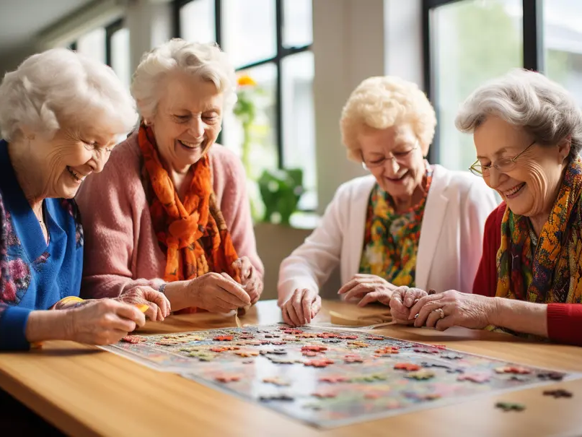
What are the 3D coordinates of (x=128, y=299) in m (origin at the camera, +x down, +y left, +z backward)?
(0.22, 0.45, -2.05)

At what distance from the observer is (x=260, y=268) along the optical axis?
9.37ft

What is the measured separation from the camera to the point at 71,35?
7272mm

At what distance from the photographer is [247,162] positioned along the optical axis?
17.8ft

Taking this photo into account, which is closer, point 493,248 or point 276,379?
point 276,379

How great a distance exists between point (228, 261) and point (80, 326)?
1043 millimetres

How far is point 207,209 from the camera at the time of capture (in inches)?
109

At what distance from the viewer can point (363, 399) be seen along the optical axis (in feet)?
4.41

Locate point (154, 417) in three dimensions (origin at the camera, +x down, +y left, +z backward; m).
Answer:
(0.34, 0.23, -1.27)

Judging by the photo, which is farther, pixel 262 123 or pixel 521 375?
pixel 262 123

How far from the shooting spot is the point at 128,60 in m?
7.69

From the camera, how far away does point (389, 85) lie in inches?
116

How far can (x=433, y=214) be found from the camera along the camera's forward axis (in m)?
2.82

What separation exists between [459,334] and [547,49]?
212 cm

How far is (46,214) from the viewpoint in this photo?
2.21m

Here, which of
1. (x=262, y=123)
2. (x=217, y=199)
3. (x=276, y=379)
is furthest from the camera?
(x=262, y=123)

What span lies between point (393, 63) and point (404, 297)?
218cm

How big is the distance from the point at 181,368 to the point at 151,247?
3.39ft

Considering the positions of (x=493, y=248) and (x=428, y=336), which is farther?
(x=493, y=248)

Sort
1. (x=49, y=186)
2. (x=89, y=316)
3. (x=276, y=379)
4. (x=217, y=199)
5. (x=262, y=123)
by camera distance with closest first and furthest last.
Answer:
(x=276, y=379) < (x=89, y=316) < (x=49, y=186) < (x=217, y=199) < (x=262, y=123)

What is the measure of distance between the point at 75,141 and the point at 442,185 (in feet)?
4.76

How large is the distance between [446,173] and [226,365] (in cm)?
159

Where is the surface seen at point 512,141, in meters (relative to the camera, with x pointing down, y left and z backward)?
(-0.22, -0.64, -2.16)
